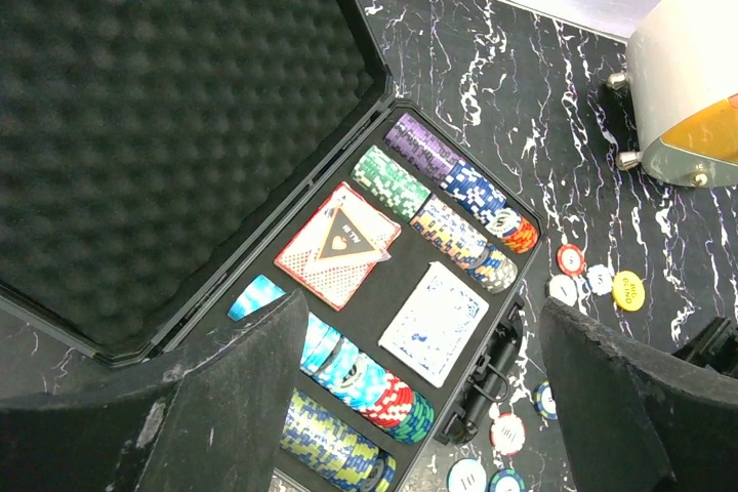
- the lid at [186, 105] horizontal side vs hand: Left
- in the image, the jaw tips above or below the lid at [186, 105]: Below
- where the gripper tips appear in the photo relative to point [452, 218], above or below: Below
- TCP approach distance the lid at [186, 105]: 19 cm
